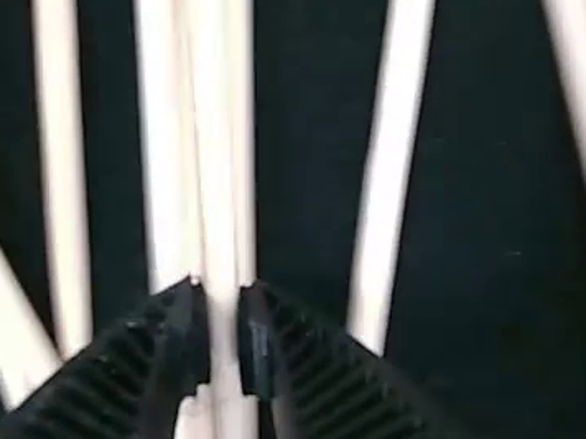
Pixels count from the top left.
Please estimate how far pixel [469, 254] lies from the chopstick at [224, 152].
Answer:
Around 4.8 cm, point to point.
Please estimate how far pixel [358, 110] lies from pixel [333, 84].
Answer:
Around 0.6 cm, point to point.
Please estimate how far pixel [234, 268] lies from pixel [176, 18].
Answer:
Around 4.1 cm, point to point.
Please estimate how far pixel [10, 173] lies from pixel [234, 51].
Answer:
Around 4.2 cm, point to point.
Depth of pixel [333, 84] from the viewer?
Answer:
Roughly 12.1 cm from the viewpoint.
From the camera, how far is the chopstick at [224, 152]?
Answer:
The camera is 12.0 cm from the chopstick at [224, 152].
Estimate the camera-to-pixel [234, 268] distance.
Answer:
It's about 12.5 cm away.
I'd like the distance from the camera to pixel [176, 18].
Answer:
The camera is 11.5 cm from pixel [176, 18].
